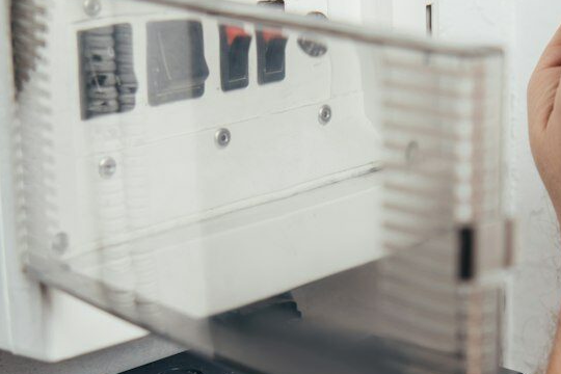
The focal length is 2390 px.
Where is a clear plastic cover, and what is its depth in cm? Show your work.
Location: (268, 188)
Opposite edges: (17, 39), (500, 321)
Apparent span = √((500 − 17)² + (321 − 39)²) = 559 px
True span ≈ 20.6 cm
Depth = focal length × true span / apparent span = 2390 × 20.6 / 559 = 88.1 cm
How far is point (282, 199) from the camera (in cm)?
90.5
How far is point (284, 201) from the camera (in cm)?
90.3
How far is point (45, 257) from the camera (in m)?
0.917
